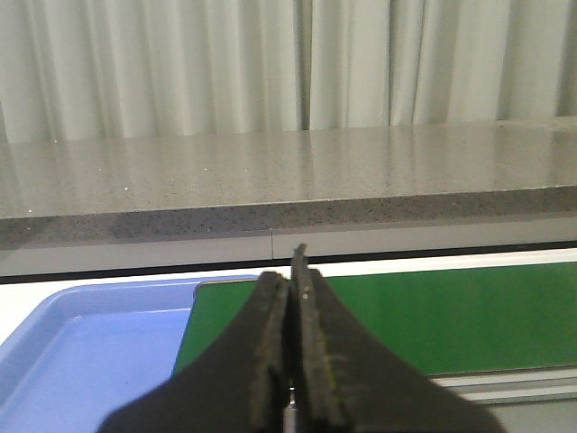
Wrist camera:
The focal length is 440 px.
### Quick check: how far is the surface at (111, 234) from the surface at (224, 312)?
28.6 centimetres

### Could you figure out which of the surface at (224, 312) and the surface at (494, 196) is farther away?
The surface at (494, 196)

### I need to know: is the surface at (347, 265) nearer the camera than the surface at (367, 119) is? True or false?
True

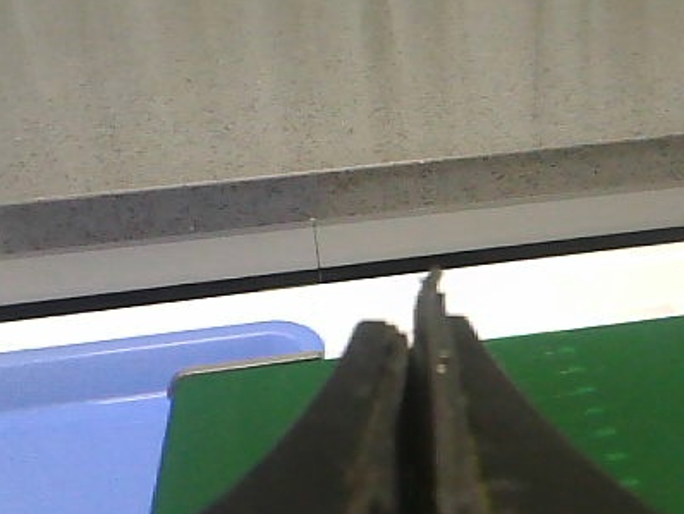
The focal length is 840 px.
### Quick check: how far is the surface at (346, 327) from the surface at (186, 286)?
13.2 centimetres

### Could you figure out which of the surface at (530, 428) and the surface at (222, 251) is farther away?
The surface at (222, 251)

